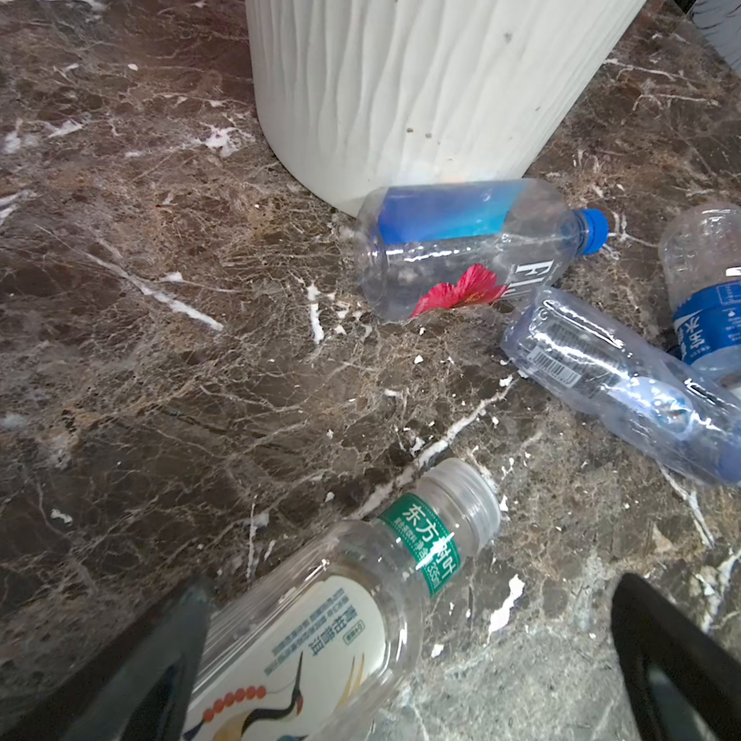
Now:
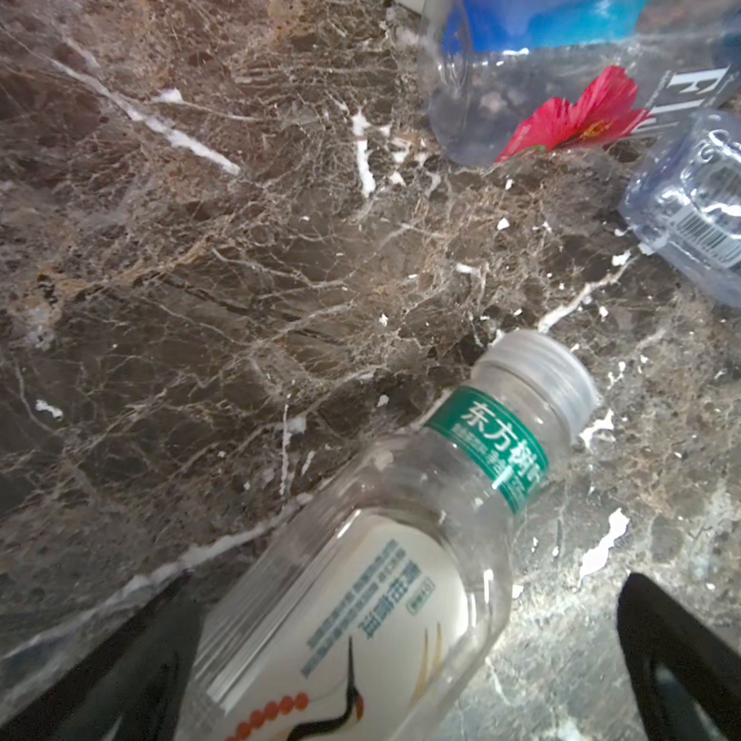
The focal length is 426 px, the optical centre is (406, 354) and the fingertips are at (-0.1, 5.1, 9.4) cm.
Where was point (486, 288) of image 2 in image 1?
[407, 407]
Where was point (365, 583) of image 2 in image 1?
[318, 615]
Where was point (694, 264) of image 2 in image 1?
[554, 384]
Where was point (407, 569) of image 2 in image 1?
[348, 611]
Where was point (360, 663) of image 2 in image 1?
[305, 672]
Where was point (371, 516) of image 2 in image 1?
[327, 572]
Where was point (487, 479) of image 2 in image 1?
[413, 560]
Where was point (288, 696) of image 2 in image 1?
[252, 686]
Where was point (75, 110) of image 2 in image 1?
[101, 288]
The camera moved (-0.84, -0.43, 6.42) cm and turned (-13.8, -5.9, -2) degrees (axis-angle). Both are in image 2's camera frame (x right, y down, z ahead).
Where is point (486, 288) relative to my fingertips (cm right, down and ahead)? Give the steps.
Match in image 1: (407, 407)
Lens distortion: small
With the camera's turn undone = (407, 407) rotated by (13.8, 5.9, 2) degrees = (451, 305)
Parallax in x = 451 - 486 = -35 px
Pixels from centre = 451 - 406 = 45 px
Depth = (focal length × move right - pixels from centre × move ahead) / parallax = (426 × (-0.84) - 45 × 6.42) / (-35) = (-357.84 - 288.9) / (-35) = -646.74 / (-35) = 18.5 cm
Right of the camera ≈ 3.5 cm
Down from the camera ≈ -2.6 cm
From the fingertips = (right, down, depth) - fingertips = (3.5, -2.6, 18.5) - (-0.1, 5.1, 9.4) = (3.6, -7.7, 9.1) cm
Would the fingertips close on that exact spot? no
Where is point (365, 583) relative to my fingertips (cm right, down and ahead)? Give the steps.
Match in image 1: (318, 615)
Lens distortion: small
With the camera's turn undone = (318, 615) rotated by (13.8, 5.9, 2) degrees = (364, 485)
Parallax in y = 485 - 583 = -98 px
Pixels from centre = 485 - 354 = 131 px
Depth = (focal length × move down - pixels from centre × move ahead) / parallax = (426 × (-0.43) - 131 × 6.42) / (-98) = (-183.18 - 841.02) / (-98) = -1024.2 / (-98) = 10.5 cm
Right of the camera ≈ -1.0 cm
Down from the camera ≈ 5.4 cm
From the fingertips = (right, down, depth) - fingertips = (-1.0, 5.4, 10.5) - (-0.1, 5.1, 9.4) = (-0.9, 0.3, 1.1) cm
Would the fingertips close on that exact spot? maybe
